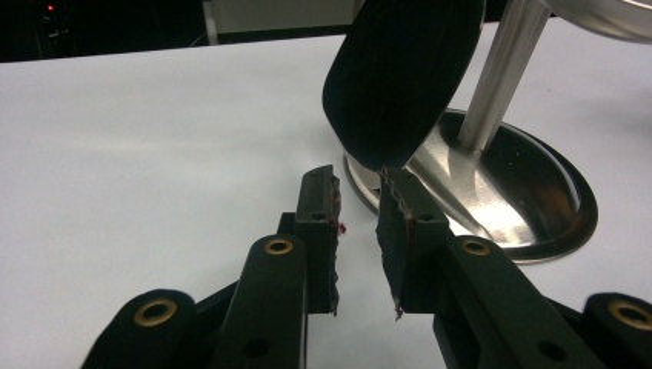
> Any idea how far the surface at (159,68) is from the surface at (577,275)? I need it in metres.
The surface at (159,68) and the surface at (577,275) sit about 0.329 metres from each other.
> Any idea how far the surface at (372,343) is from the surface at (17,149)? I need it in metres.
The surface at (372,343) and the surface at (17,149) sit about 0.225 metres from each other.
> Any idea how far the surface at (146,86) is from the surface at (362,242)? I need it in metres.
The surface at (146,86) and the surface at (362,242) sit about 0.218 metres from each other.
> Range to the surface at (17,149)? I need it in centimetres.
The surface at (17,149) has a depth from the camera of 19.4 centimetres.
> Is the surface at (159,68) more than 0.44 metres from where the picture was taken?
no
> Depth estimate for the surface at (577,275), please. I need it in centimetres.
The camera is separated from the surface at (577,275) by 14.9 centimetres.
